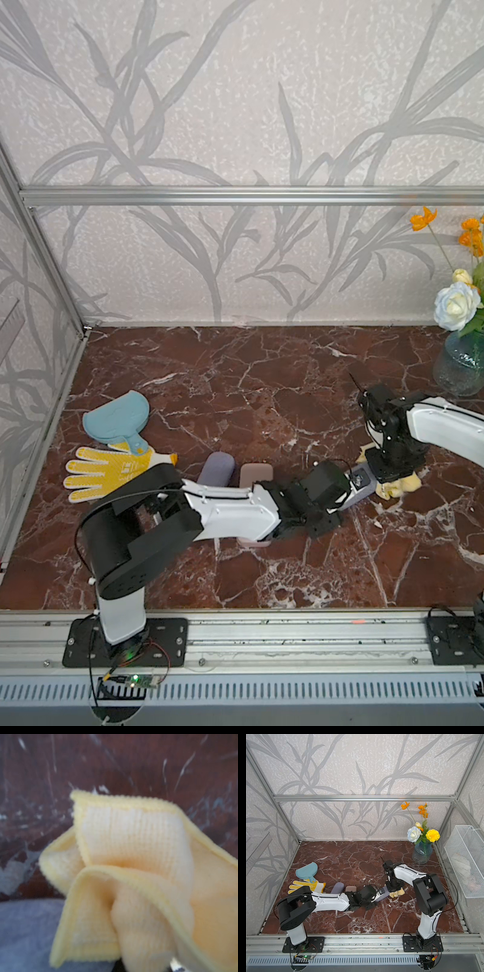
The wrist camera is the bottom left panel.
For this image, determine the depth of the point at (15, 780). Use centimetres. 7.3 cm.
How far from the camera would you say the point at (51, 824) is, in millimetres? 80 mm.
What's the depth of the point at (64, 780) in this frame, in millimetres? 70 mm.
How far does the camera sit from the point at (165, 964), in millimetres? 64 mm.
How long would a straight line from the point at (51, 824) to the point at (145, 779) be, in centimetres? 5.5 cm.
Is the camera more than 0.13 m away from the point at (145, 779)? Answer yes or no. No.
